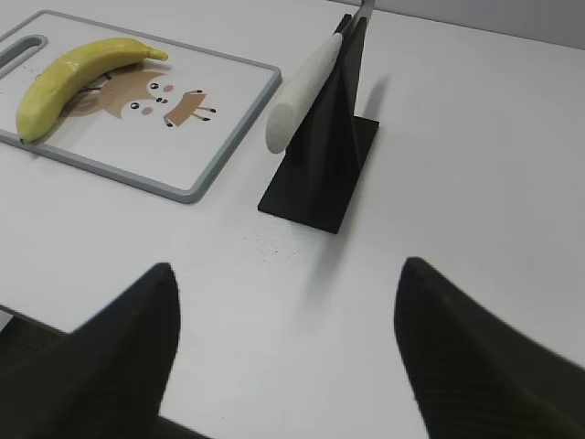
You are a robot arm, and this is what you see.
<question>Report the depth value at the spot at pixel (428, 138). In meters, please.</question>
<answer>0.480 meters, roughly.</answer>
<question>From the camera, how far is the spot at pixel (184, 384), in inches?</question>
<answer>Roughly 12.6 inches.</answer>
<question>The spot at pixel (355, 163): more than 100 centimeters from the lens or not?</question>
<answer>No.</answer>
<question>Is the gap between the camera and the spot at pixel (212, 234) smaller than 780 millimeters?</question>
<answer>Yes.</answer>
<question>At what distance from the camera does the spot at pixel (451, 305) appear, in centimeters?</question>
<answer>About 9.3 centimeters.</answer>
